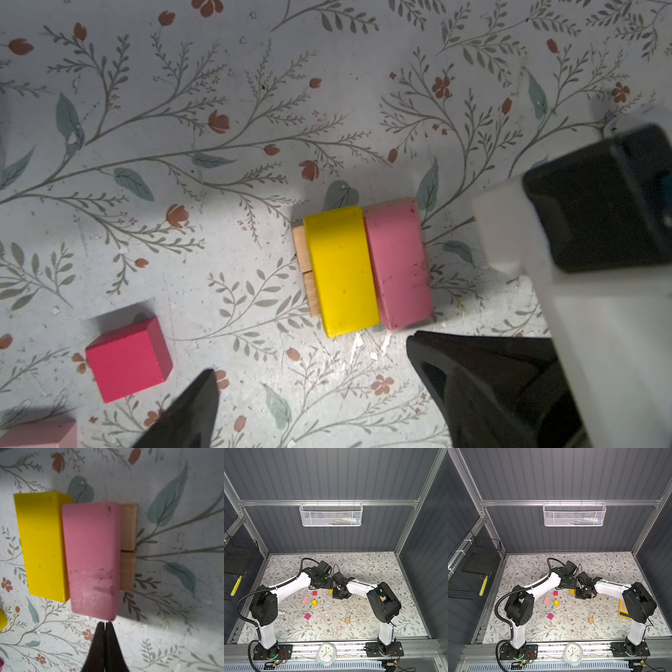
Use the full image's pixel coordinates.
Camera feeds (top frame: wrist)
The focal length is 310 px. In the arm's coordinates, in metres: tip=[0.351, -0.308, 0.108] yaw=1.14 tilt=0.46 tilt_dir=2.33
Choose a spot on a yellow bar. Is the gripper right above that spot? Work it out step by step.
Yellow bar: at (340, 269)
Where the gripper would land: (299, 295)
Offset right in the image ~ 0.018 m
Offset up in the image ~ 0.020 m
Image right, in the arm's axes = (cos(yaw), sin(yaw)) = (cos(1.14), sin(1.14)) = (0.418, 0.909)
Image up, in the arm's axes = (-sin(yaw), cos(yaw)) = (-0.909, 0.418)
Move = offset right * image right + offset up * image up = 0.018 * (0.418, 0.909) + 0.020 * (-0.909, 0.418) = (-0.011, 0.025) m
Goal = tip + move = (0.351, -0.308) + (-0.011, 0.025) = (0.340, -0.283) m
Length of the move = sqrt((-0.011)**2 + 0.025**2) = 0.027 m
Lined up (within 0.02 m)? 0.027 >= 0.02, so no
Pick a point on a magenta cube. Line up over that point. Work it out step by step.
Magenta cube: at (126, 359)
Where the gripper would land: (299, 295)
Offset right in the image ~ -0.090 m
Offset up in the image ~ -0.022 m
Image right, in the arm's axes = (cos(yaw), sin(yaw)) = (cos(1.14), sin(1.14)) = (0.418, 0.909)
Image up, in the arm's axes = (-sin(yaw), cos(yaw)) = (-0.909, 0.418)
Move = offset right * image right + offset up * image up = -0.090 * (0.418, 0.909) + (-0.022) * (-0.909, 0.418) = (-0.018, -0.091) m
Goal = tip + move = (0.351, -0.308) + (-0.018, -0.091) = (0.333, -0.399) m
Length of the move = sqrt((-0.018)**2 + (-0.091)**2) = 0.093 m
Already lined up (within 0.02 m)? 0.093 >= 0.02, so no
